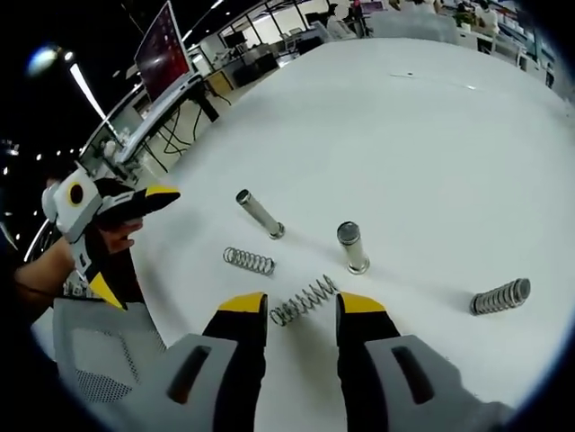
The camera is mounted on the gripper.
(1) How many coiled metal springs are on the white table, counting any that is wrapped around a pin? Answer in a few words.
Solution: Three springs
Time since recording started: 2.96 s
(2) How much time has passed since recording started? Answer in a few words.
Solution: 2.96 s
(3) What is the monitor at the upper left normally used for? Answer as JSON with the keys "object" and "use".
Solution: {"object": "monitor", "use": "displaying images and information from a computer"}
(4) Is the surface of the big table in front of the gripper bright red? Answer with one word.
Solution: No
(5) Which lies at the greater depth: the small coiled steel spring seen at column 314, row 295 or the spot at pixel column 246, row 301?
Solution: the small coiled steel spring seen at column 314, row 295
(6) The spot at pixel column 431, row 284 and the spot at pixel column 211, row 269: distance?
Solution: 204 millimeters
